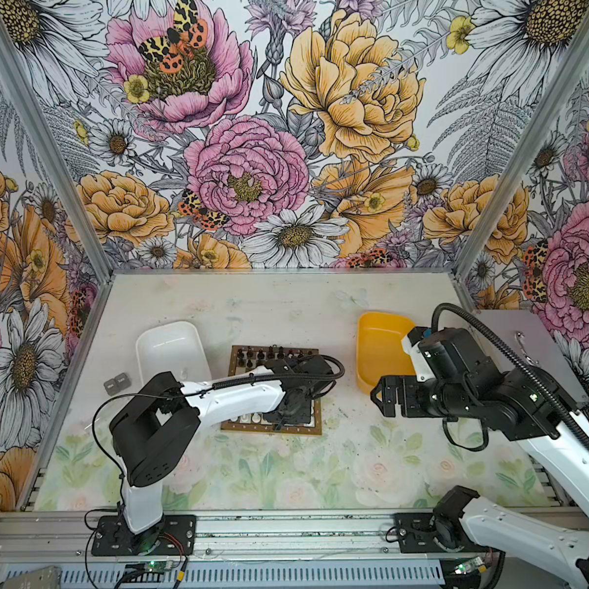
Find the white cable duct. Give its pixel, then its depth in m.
(405, 576), 0.713 m
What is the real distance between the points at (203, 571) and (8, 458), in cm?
48.2
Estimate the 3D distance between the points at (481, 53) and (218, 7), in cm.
57.2
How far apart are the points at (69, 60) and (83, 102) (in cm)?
8.8
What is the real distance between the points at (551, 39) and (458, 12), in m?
0.22
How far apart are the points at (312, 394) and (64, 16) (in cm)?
91.1
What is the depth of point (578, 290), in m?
0.82
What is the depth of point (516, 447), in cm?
44.8
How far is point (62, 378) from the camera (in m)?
1.03
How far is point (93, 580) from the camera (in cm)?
70.2
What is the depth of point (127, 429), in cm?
49.5
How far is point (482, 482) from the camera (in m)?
0.83
